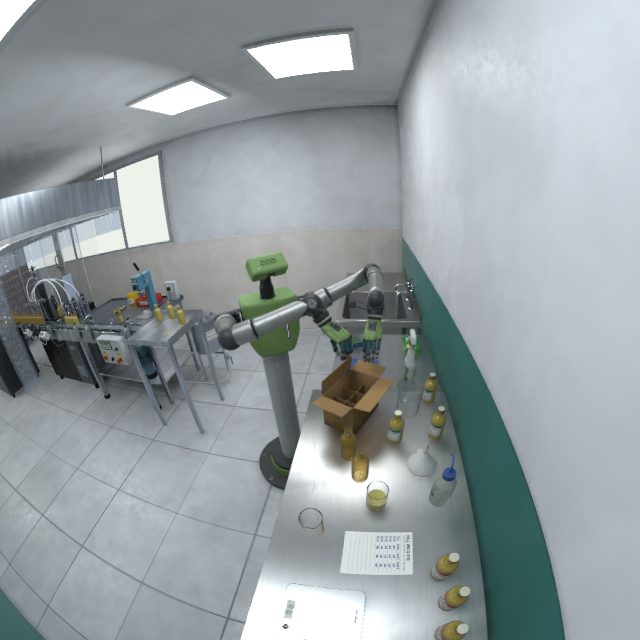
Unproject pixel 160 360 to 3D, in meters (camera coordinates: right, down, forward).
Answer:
(-1.777, 0.451, 2.944)

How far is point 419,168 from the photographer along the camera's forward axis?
1822 millimetres

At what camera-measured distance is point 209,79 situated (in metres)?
1.479

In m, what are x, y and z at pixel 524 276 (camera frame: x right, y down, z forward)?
(0.491, -0.104, 0.587)

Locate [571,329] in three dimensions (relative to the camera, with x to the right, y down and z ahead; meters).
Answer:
(0.459, 0.017, 0.402)

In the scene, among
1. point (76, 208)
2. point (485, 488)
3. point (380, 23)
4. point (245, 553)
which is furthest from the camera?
point (76, 208)

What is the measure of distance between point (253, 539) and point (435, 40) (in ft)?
9.535

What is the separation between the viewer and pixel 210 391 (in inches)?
112.69

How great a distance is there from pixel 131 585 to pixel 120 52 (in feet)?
9.751

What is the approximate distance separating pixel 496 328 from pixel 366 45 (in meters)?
1.721

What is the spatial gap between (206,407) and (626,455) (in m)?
2.934

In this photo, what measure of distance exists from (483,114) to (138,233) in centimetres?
430.1

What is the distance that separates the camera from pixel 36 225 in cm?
160.2

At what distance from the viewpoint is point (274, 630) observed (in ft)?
1.506

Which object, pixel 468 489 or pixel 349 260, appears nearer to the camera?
pixel 468 489

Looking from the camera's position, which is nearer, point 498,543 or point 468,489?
point 498,543

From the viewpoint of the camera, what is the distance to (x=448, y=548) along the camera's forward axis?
2.110 ft

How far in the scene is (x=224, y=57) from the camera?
3.935 ft

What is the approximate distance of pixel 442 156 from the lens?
120.7 cm

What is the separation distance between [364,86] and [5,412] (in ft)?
18.854

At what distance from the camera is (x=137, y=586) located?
1.017 meters

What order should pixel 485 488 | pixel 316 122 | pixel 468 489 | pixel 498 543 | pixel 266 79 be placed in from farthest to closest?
pixel 316 122 > pixel 266 79 > pixel 468 489 > pixel 485 488 > pixel 498 543
